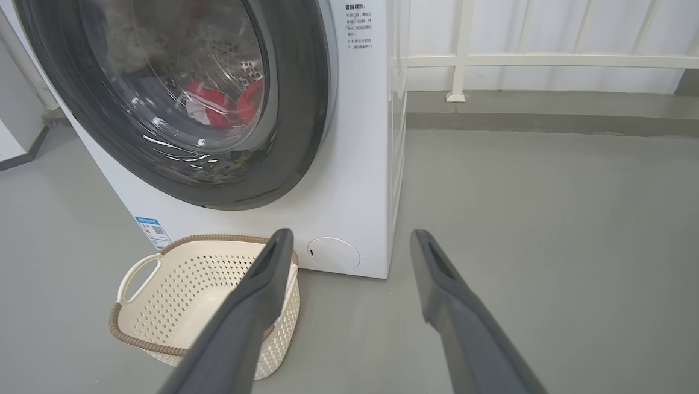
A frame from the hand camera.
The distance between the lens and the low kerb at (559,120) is 100.6 centimeters.
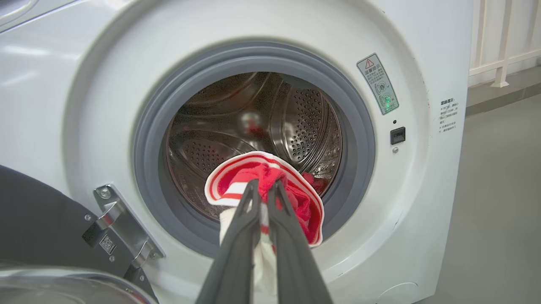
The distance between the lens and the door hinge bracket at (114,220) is 23.7 centimeters.
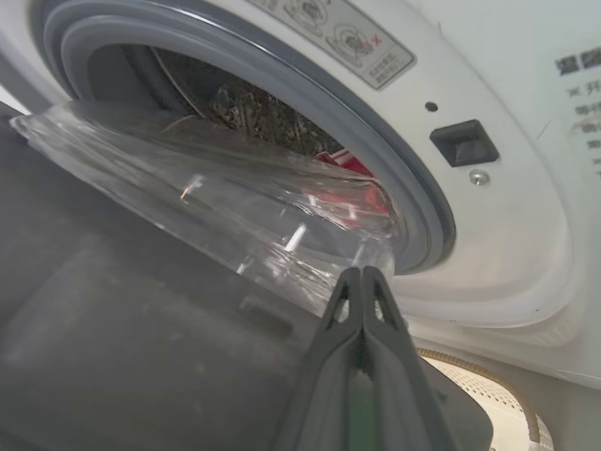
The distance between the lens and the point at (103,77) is 26.5 centimeters.
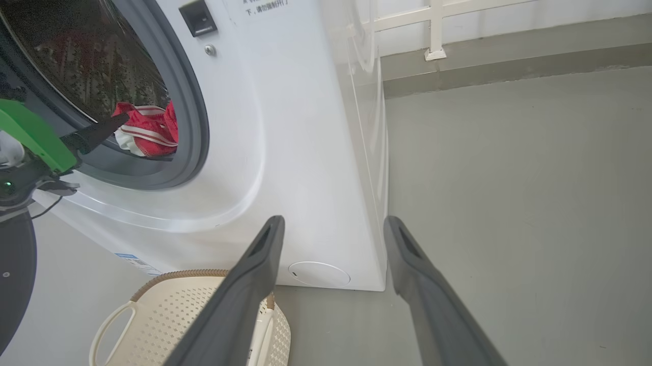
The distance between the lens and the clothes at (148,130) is 34.5 centimeters.
